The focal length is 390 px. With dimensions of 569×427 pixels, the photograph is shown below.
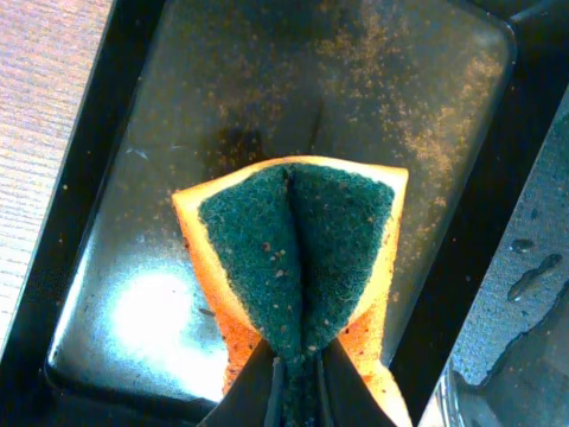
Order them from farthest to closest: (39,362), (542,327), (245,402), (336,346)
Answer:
1. (542,327)
2. (39,362)
3. (336,346)
4. (245,402)

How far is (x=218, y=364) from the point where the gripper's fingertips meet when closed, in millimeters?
124

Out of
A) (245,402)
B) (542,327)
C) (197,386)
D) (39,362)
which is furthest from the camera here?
(542,327)

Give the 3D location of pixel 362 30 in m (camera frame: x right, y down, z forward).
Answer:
(0.038, -0.090, 0.187)

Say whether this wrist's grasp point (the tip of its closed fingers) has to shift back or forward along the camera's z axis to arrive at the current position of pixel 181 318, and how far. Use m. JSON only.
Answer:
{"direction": "forward", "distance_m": 0.102}

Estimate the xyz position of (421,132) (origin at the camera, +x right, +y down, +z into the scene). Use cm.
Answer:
(7.2, -4.3, 20.0)

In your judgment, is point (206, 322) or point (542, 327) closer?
point (206, 322)

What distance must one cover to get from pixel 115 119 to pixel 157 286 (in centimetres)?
8.1

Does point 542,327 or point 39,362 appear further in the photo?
point 542,327

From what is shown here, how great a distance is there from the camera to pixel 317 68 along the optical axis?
187 millimetres

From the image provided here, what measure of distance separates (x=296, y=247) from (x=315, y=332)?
20 millimetres

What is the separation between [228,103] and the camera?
7.25 inches

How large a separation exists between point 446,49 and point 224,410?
0.201 m

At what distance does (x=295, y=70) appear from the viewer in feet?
0.611

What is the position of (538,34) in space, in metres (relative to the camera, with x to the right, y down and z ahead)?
(0.126, -0.088, 0.183)

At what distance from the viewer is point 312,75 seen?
0.188 metres

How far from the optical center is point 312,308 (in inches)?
3.21

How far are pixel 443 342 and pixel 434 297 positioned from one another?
2.4 cm

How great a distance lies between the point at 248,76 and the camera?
183mm

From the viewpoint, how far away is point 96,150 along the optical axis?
163 millimetres

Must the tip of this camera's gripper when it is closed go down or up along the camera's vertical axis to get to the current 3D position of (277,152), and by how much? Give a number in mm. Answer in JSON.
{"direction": "up", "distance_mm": 64}

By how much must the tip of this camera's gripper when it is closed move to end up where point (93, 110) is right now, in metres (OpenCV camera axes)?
(-0.075, -0.073, 0.053)

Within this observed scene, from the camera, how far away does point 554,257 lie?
0.745ft

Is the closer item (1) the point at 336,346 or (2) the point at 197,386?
(1) the point at 336,346

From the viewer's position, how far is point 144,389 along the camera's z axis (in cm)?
20.0

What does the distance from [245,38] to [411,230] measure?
0.129 metres
